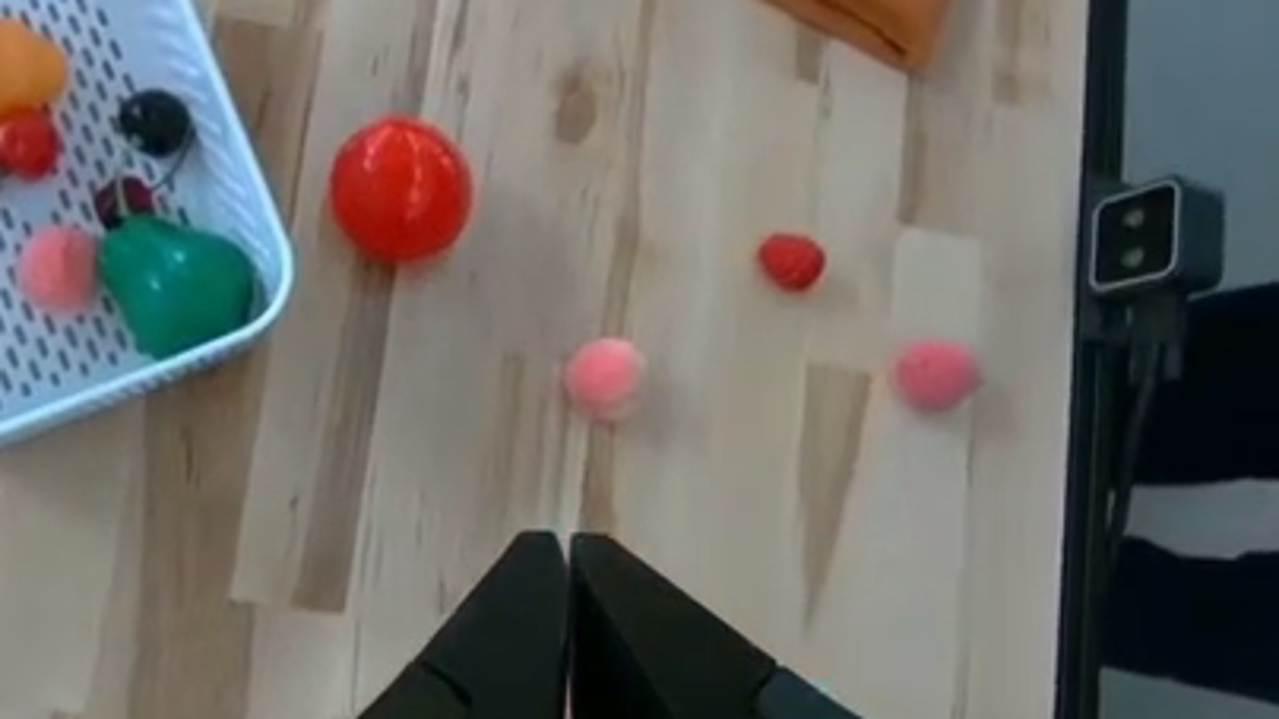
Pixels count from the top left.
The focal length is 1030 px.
Input: Would the red ball seen at (400, 166) sit on the right once the photo is rotated through 180 degrees?
Output: Yes
Input: If objects are stored in an array ordered by image column, with index 0 at the left, which gets the last index: the small pink ball seen at (603, 369) or the red ball seen at (400, 166)?
Output: The small pink ball
